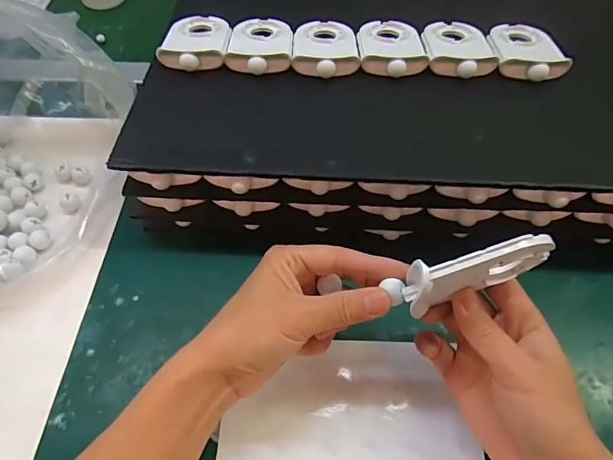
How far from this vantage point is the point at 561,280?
14.26 inches

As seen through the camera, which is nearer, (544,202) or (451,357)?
(451,357)

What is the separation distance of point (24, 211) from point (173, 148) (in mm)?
168

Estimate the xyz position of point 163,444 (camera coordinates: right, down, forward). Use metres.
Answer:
(-0.078, 0.116, 0.236)

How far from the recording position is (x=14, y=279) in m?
0.345

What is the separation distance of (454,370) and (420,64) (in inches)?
10.09

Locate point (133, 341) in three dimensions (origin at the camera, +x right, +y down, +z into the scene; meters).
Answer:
(-0.132, 0.085, 0.331)

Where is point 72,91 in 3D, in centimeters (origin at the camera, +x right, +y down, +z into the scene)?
(-26.2, -15.5, 48.6)

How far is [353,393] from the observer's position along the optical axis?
308 mm

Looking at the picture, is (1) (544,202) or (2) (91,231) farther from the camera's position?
(2) (91,231)

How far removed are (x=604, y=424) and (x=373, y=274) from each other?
0.201 m

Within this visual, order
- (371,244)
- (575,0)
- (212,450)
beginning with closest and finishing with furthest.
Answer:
(212,450), (371,244), (575,0)

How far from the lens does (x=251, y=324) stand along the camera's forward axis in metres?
0.247

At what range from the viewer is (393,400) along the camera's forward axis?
304mm

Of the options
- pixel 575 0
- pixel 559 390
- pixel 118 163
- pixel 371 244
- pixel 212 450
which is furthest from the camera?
pixel 575 0

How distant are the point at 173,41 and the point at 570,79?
36.5 centimetres

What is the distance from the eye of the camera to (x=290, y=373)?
1.040 feet

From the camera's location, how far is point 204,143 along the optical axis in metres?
0.344

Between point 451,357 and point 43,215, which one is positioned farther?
point 43,215

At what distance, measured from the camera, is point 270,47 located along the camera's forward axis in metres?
0.389

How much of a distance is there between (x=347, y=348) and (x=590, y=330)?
0.189 metres

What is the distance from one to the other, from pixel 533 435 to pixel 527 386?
2.4 centimetres

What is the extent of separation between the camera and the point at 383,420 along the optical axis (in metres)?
0.295
